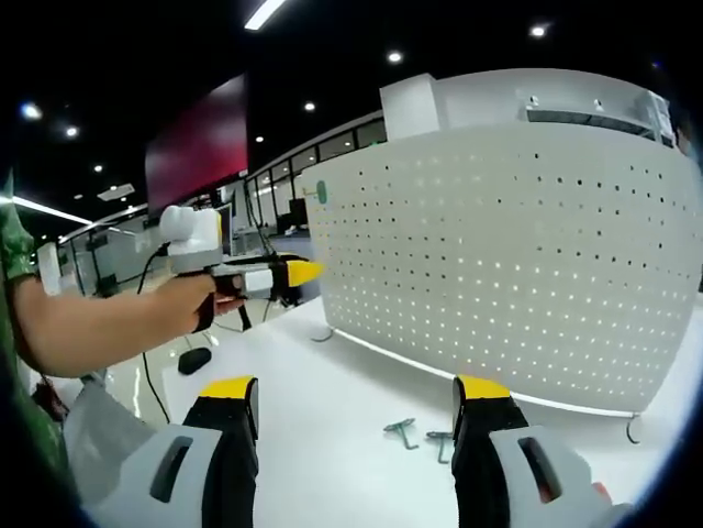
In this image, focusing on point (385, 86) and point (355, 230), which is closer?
point (355, 230)

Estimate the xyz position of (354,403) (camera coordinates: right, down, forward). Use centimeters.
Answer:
(-0.2, 20.6, 32.2)

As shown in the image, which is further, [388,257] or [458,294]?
[388,257]

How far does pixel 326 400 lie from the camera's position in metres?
0.333

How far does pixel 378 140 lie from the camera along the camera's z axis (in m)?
3.410

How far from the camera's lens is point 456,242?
274 millimetres

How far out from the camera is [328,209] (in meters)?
0.421

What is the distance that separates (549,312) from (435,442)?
0.712 ft

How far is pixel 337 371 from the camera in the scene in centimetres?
40.4

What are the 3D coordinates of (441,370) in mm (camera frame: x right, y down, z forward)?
(144, 167, 349)

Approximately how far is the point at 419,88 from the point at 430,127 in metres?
0.536

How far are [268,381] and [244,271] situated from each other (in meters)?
0.265

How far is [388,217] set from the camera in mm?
337

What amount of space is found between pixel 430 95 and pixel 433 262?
267.1 cm

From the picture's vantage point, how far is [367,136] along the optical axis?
3519mm

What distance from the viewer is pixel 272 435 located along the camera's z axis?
0.263 metres

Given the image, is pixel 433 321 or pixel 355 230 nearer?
pixel 433 321
